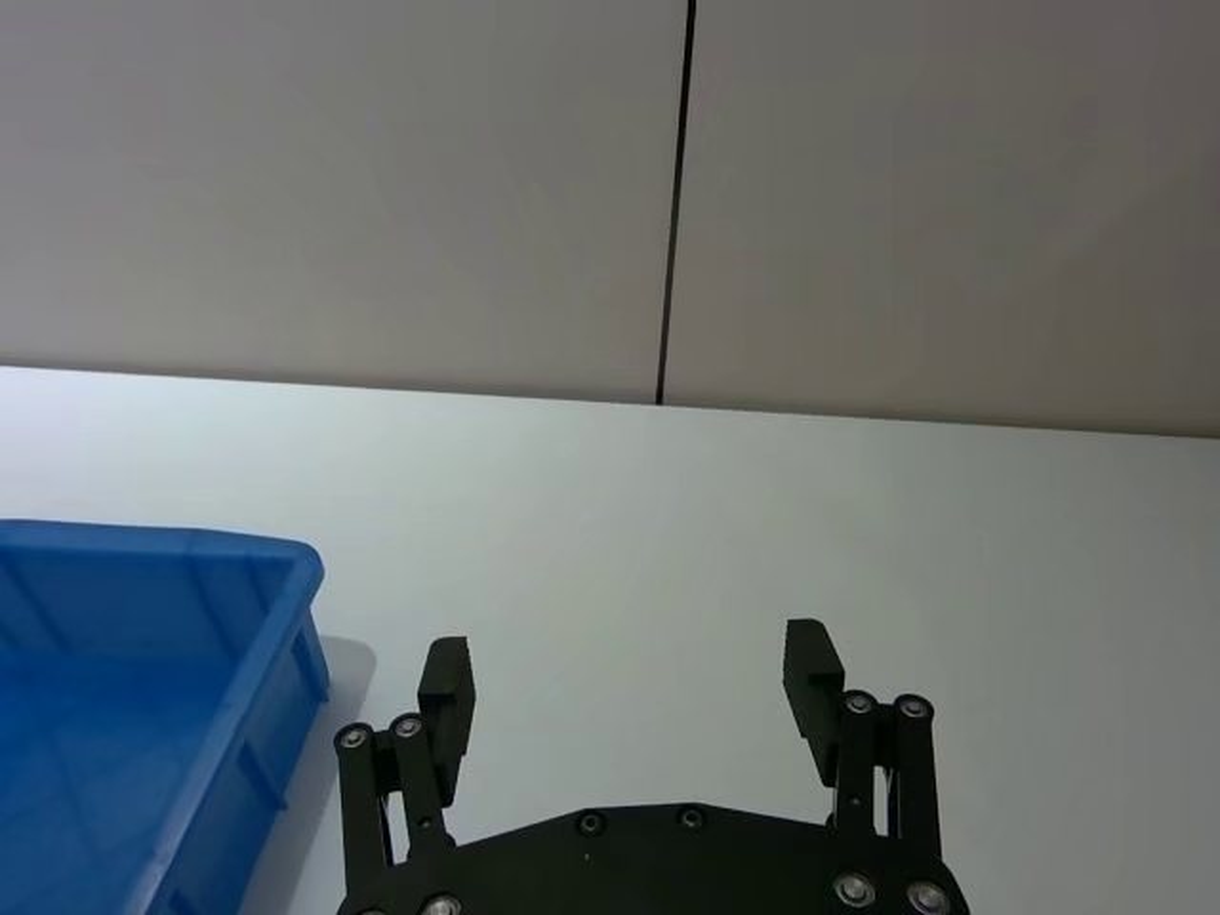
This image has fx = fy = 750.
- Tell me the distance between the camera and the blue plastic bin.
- 12.3 inches.
